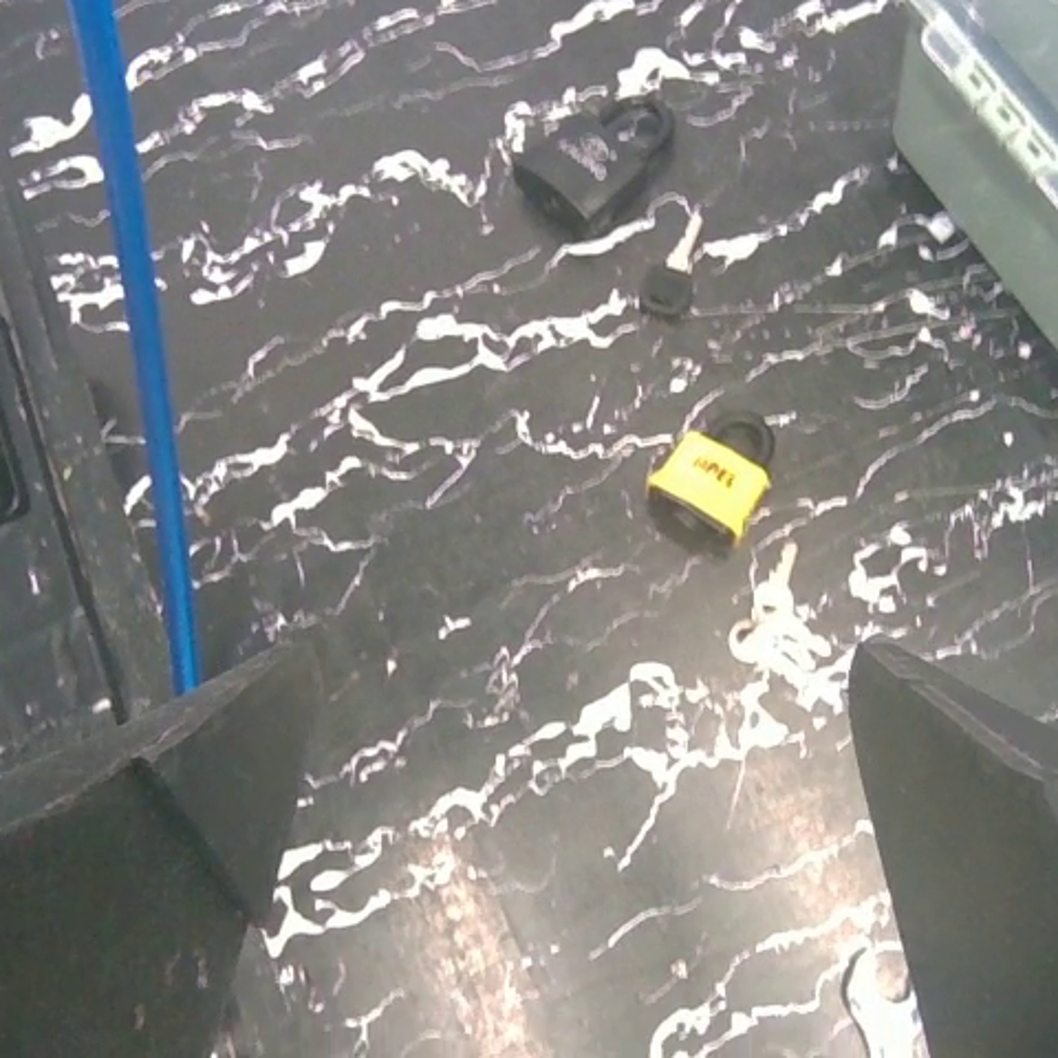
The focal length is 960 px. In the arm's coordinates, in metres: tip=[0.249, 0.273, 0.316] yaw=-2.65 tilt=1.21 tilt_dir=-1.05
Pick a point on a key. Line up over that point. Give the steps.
Key: pixel (666, 292)
Spot straight below the gripper: (617, 796)
Error right in the picture ~ 0.030 m
Error up in the picture ~ 0.251 m
Picture right, in the arm's axes = (cos(yaw), sin(yaw)) = (cos(-2.65), sin(-2.65)) = (-0.882, -0.472)
Picture up, in the arm's axes = (-sin(yaw), cos(yaw)) = (0.472, -0.882)
Move = error right * picture right + error up * picture up = 0.030 * (-0.882, -0.472) + 0.251 * (0.472, -0.882) = (0.092, -0.236) m
New position = tip + move = (0.249, 0.273) + (0.092, -0.236) = (0.341, 0.037) m
Length of the move = sqrt(0.092**2 + (-0.236)**2) = 0.253 m
Lined up already (within 0.02 m)? 0.253 >= 0.02, so no
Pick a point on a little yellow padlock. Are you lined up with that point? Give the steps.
Little yellow padlock: pixel (706, 486)
Spot straight below the gripper: (617, 796)
Error right in the picture ~ 0.044 m
Error up in the picture ~ 0.134 m
Picture right, in the arm's axes = (cos(yaw), sin(yaw)) = (cos(-2.65), sin(-2.65)) = (-0.882, -0.472)
Picture up, in the arm's axes = (-sin(yaw), cos(yaw)) = (0.472, -0.882)
Move = error right * picture right + error up * picture up = 0.044 * (-0.882, -0.472) + 0.134 * (0.472, -0.882) = (0.024, -0.139) m
New position = tip + move = (0.249, 0.273) + (0.024, -0.139) = (0.273, 0.134) m
Length of the move = sqrt(0.024**2 + (-0.139)**2) = 0.141 m
Lined up (within 0.02 m)? 0.141 >= 0.02, so no
